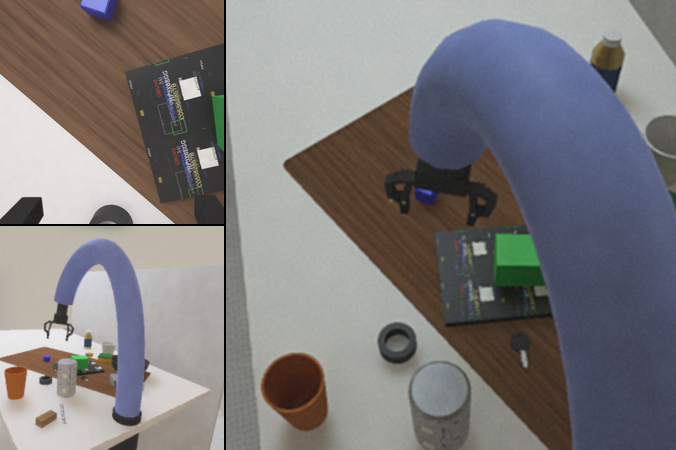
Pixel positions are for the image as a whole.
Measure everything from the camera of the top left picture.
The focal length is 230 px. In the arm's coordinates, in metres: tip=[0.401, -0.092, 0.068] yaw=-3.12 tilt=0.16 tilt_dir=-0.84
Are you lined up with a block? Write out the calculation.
Block: pixel (99, 7)
Where the gripper would land: (143, 140)
Offset right in the image ≈ -0.039 m
Offset up in the image ≈ 0.131 m
Image right, in the arm's axes = (cos(yaw), sin(yaw)) = (cos(-3.12), sin(-3.12)) = (-1.000, -0.022)
Image up, in the arm's axes = (-sin(yaw), cos(yaw)) = (0.022, -1.000)
Move = offset right * image right + offset up * image up = -0.039 * (-1.000, -0.022) + 0.131 * (0.022, -1.000) = (0.042, -0.130) m
New position = tip + move = (0.401, -0.092) + (0.042, -0.130) = (0.443, -0.222) m
Length of the move = sqrt(0.042^2 + (-0.130)^2) = 0.137 m
Lined up (within 0.02 m)? 0.137 >= 0.02, so no
